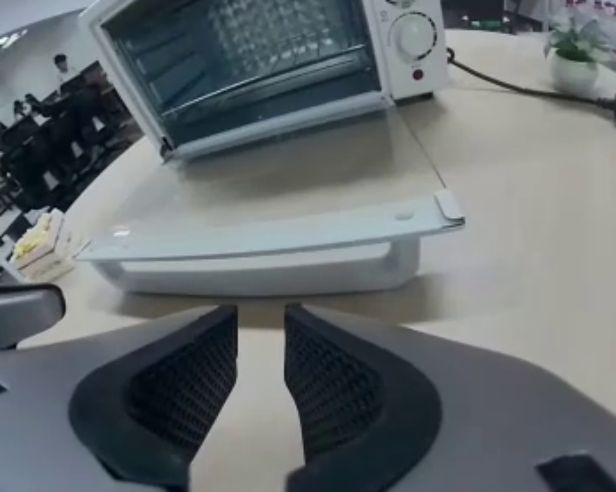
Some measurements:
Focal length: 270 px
Looking at this photo, is point x=407, y=198 farther from the camera than the door @ x=272, y=240?
yes
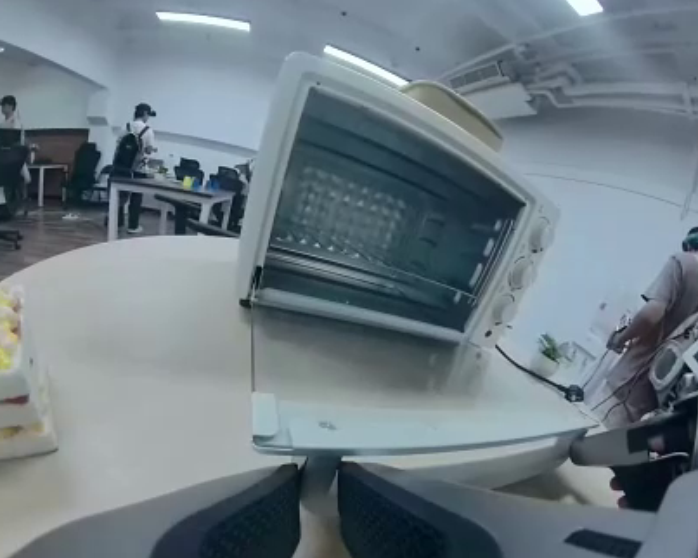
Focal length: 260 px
Looking at this photo, is point x=335, y=427 farther from the camera than point x=267, y=212?
no
